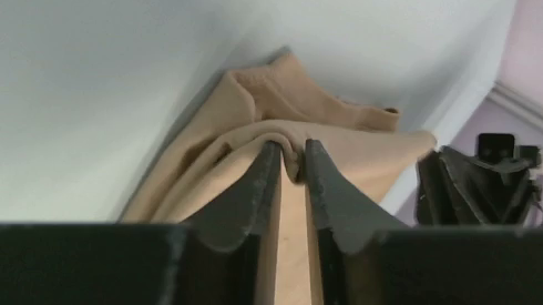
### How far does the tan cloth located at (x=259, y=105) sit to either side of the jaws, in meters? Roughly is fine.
Left 0.01 meters

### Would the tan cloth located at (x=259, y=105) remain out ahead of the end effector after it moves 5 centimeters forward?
No

